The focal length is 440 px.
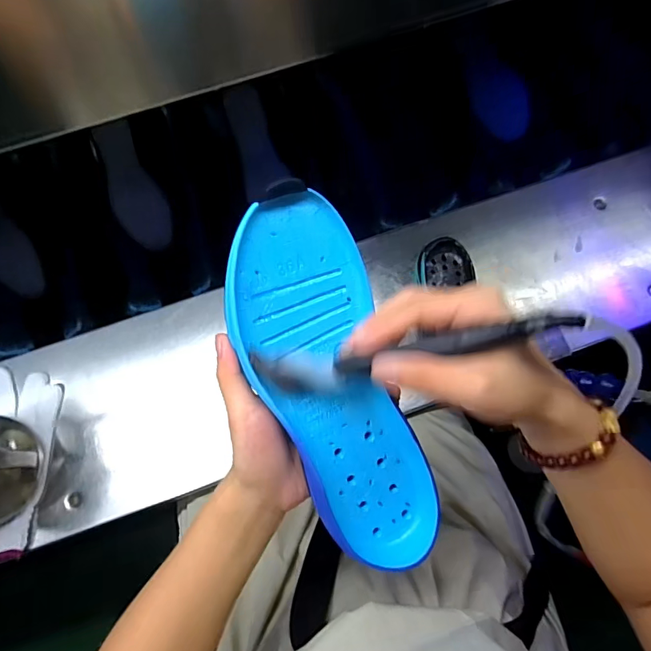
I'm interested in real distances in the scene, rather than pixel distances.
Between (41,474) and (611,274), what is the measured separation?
2.516 ft

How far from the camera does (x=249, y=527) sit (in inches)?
11.21

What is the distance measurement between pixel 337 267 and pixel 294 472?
5.42 inches

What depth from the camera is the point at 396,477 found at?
0.994ft

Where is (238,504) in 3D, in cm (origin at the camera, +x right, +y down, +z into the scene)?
(-5.5, 11.3, 27.9)

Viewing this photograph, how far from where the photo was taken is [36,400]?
55.5 centimetres

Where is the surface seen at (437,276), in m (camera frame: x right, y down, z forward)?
(0.144, -0.064, 0.571)

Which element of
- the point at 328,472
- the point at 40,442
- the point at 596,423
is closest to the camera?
the point at 596,423

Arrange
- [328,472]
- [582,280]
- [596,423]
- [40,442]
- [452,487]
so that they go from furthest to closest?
[582,280] > [40,442] > [452,487] > [328,472] > [596,423]

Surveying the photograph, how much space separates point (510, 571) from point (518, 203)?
46.3cm

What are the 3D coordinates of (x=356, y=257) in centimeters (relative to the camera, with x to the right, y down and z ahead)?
(2.0, -4.4, 28.2)

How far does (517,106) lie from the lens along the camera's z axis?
0.68 meters

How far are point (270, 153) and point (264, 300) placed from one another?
465 mm

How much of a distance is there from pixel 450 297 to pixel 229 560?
22.0 cm

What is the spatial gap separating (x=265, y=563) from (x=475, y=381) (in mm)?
359

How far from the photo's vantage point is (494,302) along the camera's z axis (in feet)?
0.74

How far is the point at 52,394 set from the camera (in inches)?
21.96

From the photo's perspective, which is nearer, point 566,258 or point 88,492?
point 88,492

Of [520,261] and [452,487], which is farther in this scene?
[520,261]

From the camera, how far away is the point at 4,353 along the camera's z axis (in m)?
0.62

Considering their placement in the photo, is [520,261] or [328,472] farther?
[520,261]

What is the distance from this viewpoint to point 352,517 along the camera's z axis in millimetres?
292

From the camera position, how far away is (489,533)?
45.1cm
